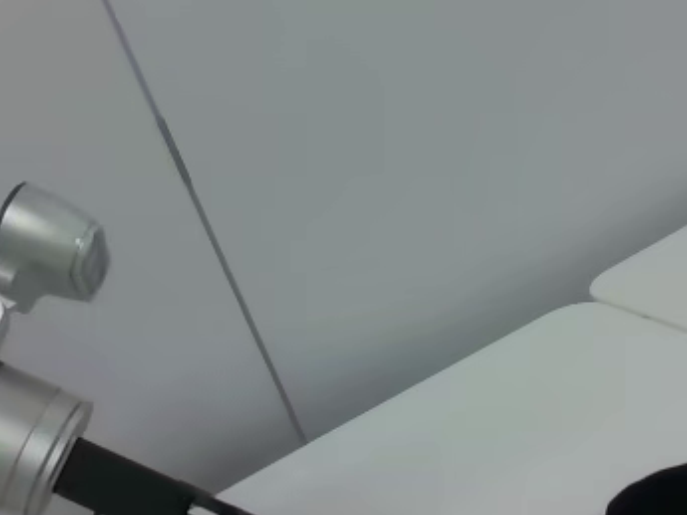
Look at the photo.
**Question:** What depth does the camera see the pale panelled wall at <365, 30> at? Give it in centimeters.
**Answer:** around 77.8 cm

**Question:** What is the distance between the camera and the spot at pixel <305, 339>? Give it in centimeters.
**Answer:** around 81.7 cm

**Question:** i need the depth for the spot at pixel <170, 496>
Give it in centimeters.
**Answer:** around 49.2 cm

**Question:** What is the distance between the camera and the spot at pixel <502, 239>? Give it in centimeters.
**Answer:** around 84.6 cm

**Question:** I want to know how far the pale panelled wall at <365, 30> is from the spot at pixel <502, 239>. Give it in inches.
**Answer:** around 7.1 in

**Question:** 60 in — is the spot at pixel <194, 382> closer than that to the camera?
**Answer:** yes

